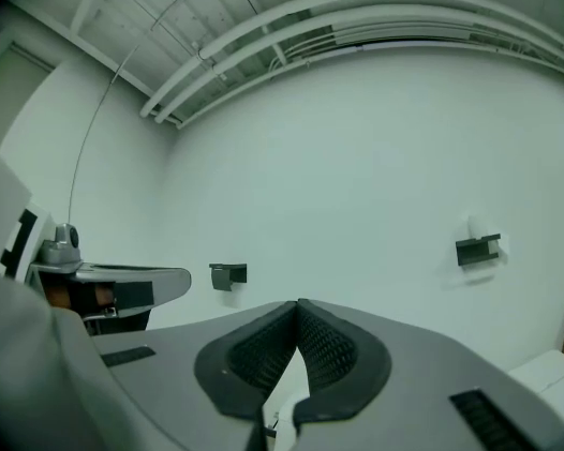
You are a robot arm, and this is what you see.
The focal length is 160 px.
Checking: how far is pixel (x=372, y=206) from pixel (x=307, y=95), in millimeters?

I get 855 millimeters.

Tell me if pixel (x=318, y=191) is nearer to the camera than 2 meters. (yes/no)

yes

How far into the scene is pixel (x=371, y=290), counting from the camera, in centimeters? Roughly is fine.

57 centimeters from the camera.

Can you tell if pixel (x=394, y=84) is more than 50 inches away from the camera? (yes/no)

no

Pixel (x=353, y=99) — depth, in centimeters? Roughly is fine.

Looks like 75 centimeters.

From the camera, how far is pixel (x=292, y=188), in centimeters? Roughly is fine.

About 81 centimeters from the camera.

